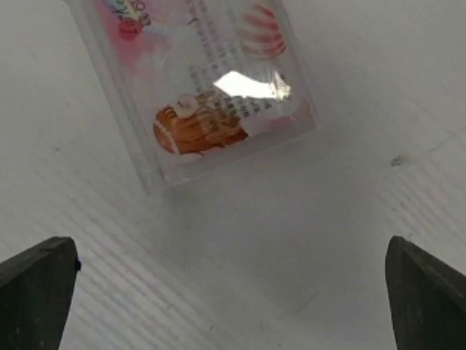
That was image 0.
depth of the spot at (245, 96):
18.3 centimetres
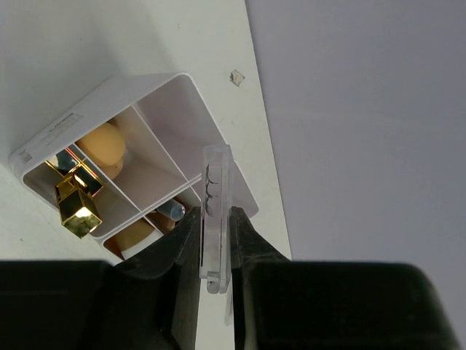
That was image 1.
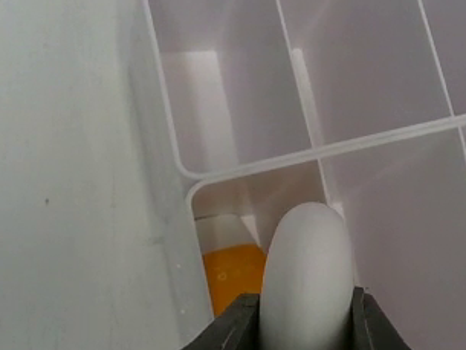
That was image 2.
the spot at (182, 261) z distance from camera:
26.1 centimetres
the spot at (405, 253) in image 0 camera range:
13.0 centimetres
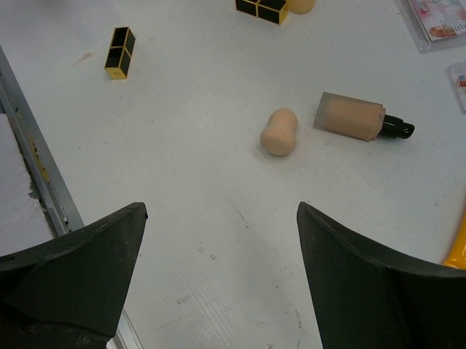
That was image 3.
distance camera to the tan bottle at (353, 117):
30.3 centimetres
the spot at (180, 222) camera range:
31.9 centimetres
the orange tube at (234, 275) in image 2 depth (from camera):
28.0 centimetres
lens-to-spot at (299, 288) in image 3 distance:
27.8 centimetres
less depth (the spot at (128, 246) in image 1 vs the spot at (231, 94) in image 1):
The spot at (128, 246) in image 1
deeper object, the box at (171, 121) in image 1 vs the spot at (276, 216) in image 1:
The spot at (276, 216) in image 1
